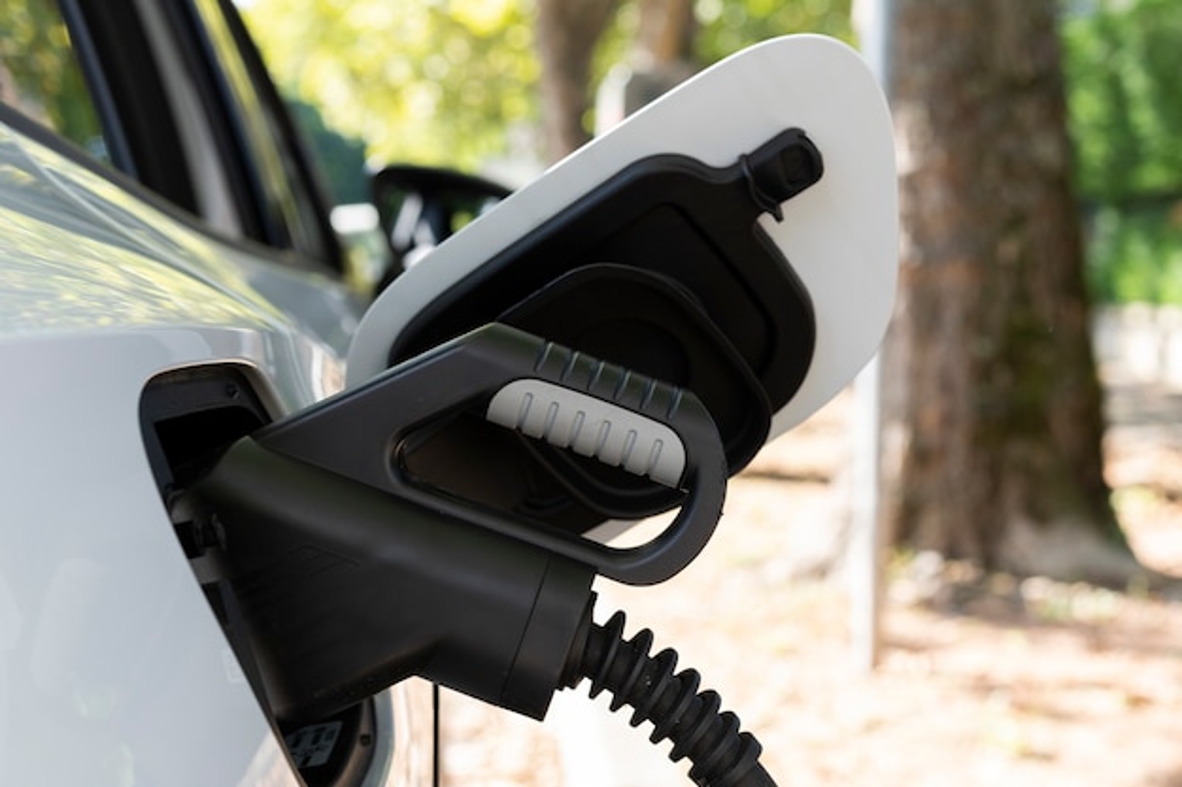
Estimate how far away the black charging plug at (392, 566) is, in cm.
112.6
